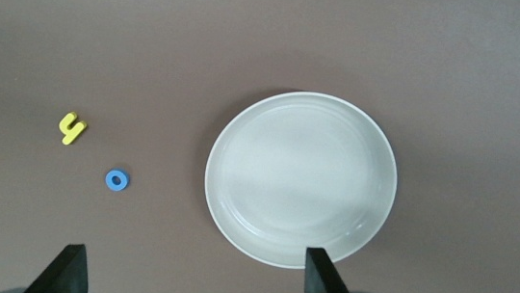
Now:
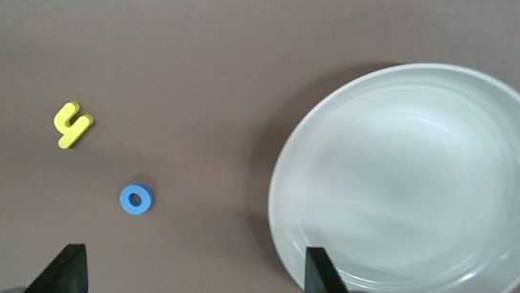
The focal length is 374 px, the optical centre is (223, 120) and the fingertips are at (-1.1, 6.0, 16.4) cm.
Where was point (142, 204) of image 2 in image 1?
[121, 183]
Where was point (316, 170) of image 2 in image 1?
[239, 161]
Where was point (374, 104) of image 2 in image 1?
[277, 116]
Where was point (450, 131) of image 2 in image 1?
[330, 135]
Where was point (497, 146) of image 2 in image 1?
[361, 145]
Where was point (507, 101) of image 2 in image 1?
[363, 119]
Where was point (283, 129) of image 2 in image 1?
[216, 132]
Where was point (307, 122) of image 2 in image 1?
[228, 129]
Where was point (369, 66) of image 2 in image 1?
[273, 91]
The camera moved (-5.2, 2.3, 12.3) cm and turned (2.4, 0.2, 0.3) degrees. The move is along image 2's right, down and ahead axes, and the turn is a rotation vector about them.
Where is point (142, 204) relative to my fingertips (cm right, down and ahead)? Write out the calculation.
Match in image 1: (121, 183)
Lens distortion: small
With the camera's turn undone = (121, 183) rotated by (-2.4, -0.2, -0.3) degrees = (119, 200)
Disparity in x = 119 - 142 = -23 px
Pixels from centre = 119 - 223 = -104 px
Depth = (focal length * move right - pixels from centre * move ahead) / disparity = (374 * (-5.2) - (-104) * 12.3) / (-23) = (-1944.8 - (-1279.2)) / (-23) = -665.6 / (-23) = 28.9 cm
Right of the camera = (x - centre x) * depth / focal length = (142 - 223) * 28.9 / 374 = -6.3 cm
Down from the camera = (y - centre y) * depth / focal length = (204 - 120) * 28.9 / 374 = 6.5 cm
Offset = (right, down, depth) - fingertips = (-6.3, 6.5, 28.9) - (-1.1, 6.0, 16.4) = (-5.2, 0.5, 12.5) cm
Between the fingers? no
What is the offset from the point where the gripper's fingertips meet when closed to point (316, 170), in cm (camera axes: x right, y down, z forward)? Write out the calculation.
Match in image 1: (239, 161)
Lens distortion: small
With the camera's turn undone = (239, 161) rotated by (-2.4, -0.2, -0.3) degrees = (238, 177)
Disparity in x = 238 - 316 = -78 px
Pixels from centre = 238 - 223 = 15 px
Depth = (focal length * move right - pixels from centre * move ahead) / disparity = (374 * (-5.2) - 15 * 12.3) / (-78) = (-1944.8 - 184.5) / (-78) = -2129.3 / (-78) = 27.3 cm
Right of the camera = (x - centre x) * depth / focal length = (316 - 223) * 27.3 / 374 = 6.8 cm
Down from the camera = (y - centre y) * depth / focal length = (170 - 120) * 27.3 / 374 = 3.6 cm
Offset = (right, down, depth) - fingertips = (6.8, 3.6, 27.3) - (-1.1, 6.0, 16.4) = (7.9, -2.4, 10.9) cm
Between the fingers? no
